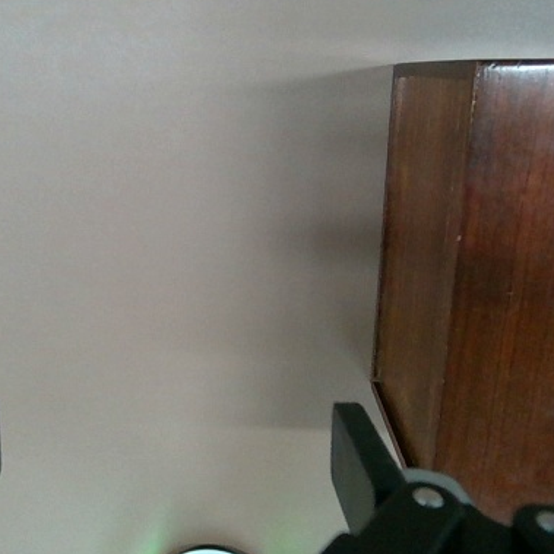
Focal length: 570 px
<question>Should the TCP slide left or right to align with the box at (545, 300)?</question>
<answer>right</answer>
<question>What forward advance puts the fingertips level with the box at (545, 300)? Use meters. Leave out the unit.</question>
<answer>0.212</answer>
